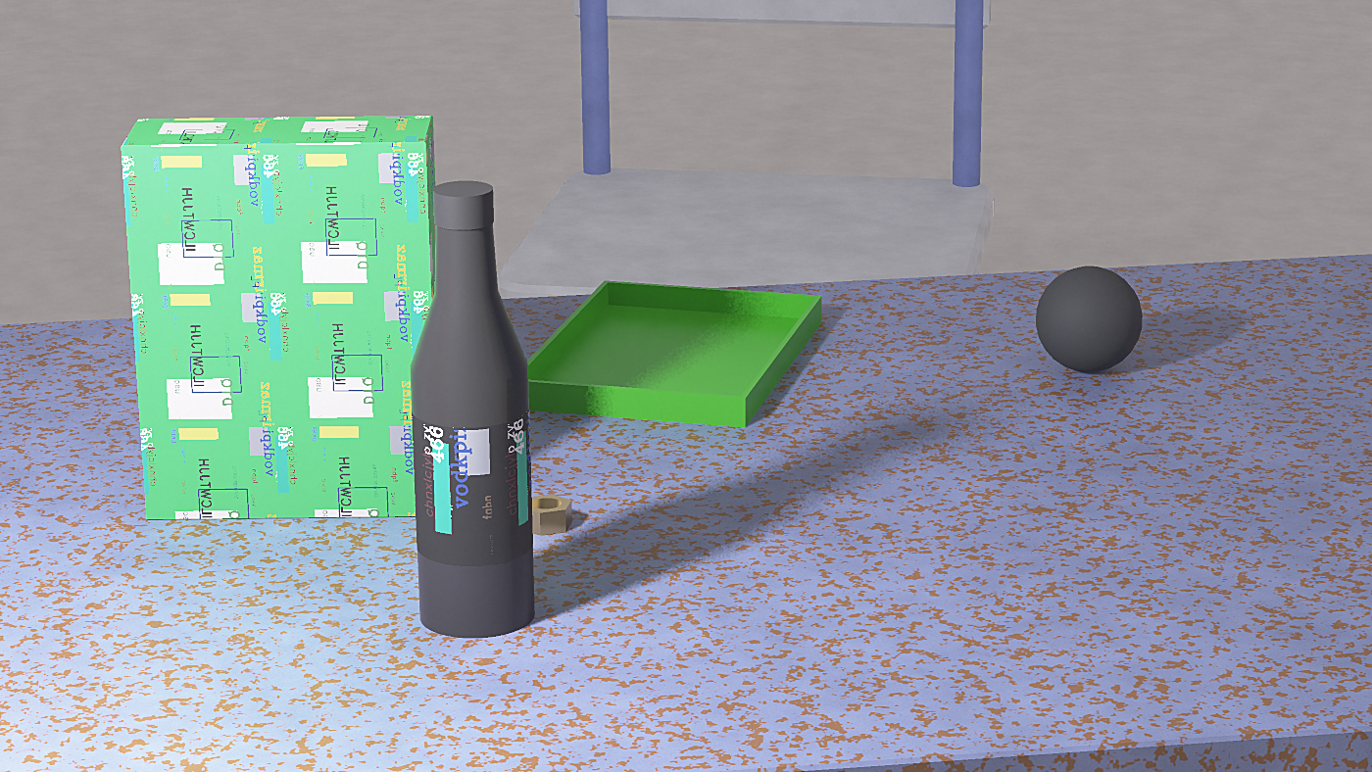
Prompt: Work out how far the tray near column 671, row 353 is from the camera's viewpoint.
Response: 2.12 m

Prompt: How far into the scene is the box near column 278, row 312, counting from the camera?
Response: 1.82 m

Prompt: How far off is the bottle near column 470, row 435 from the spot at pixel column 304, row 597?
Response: 0.16 m

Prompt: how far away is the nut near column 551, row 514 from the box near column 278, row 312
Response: 0.19 m

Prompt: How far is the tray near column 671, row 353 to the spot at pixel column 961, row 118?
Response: 1.25 m

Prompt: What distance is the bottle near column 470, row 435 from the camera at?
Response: 1.66 m

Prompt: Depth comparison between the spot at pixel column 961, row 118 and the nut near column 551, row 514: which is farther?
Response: The spot at pixel column 961, row 118

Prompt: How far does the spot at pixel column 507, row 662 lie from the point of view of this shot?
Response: 1.67 m

